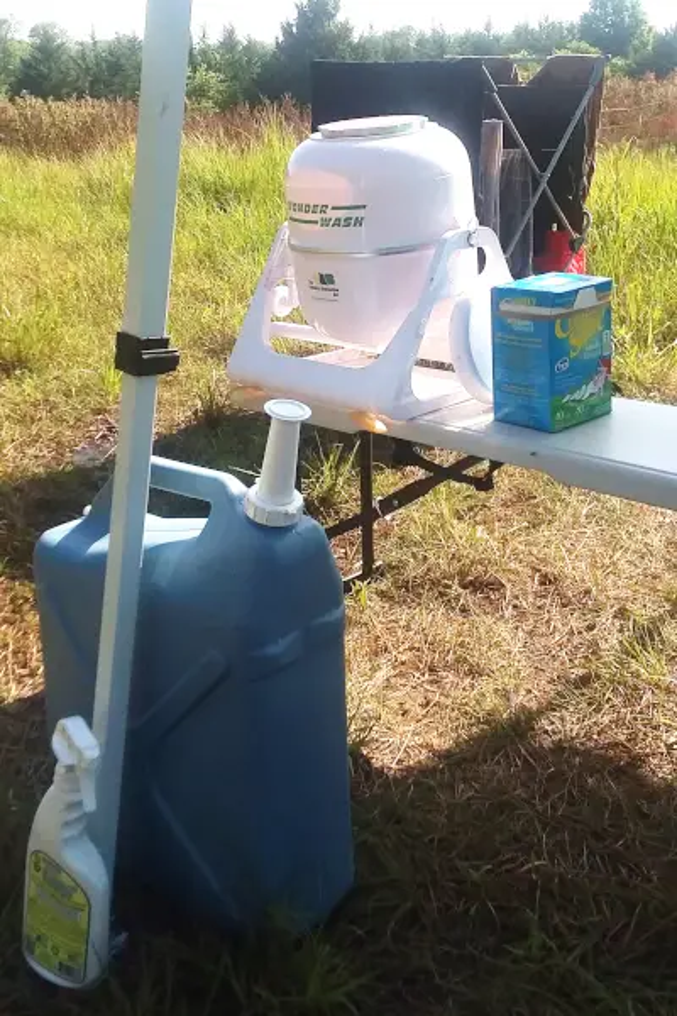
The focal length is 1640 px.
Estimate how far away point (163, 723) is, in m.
1.694
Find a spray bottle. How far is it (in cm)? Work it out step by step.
Position in the image: (68, 869)
Opposite edges: (65, 984), (71, 717)
Apparent size = sqrt((71 - 65)**2 + (984 - 717)**2) = 267 px
True size ~ 26.6 cm
Depth = focal length * true size / apparent size = 1640 * 26.6 / 267 = 163.4 cm
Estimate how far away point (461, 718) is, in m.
2.233
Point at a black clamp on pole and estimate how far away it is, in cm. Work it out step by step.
Position in the image: (144, 356)
Opposite edges: (115, 351), (178, 359)
Apparent size = sqrt((178 - 115)**2 + (359 - 351)**2) = 64 px
True size ~ 6.1 cm
Depth = focal length * true size / apparent size = 1640 * 6.1 / 64 = 156.3 cm
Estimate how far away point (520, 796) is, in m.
2.061
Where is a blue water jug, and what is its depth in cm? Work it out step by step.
Position in the image: (215, 700)
Opposite edges: (154, 459), (293, 923)
Apparent size = sqrt((293 - 154)**2 + (923 - 459)**2) = 484 px
True size ~ 49.7 cm
Depth = focal length * true size / apparent size = 1640 * 49.7 / 484 = 168.4 cm
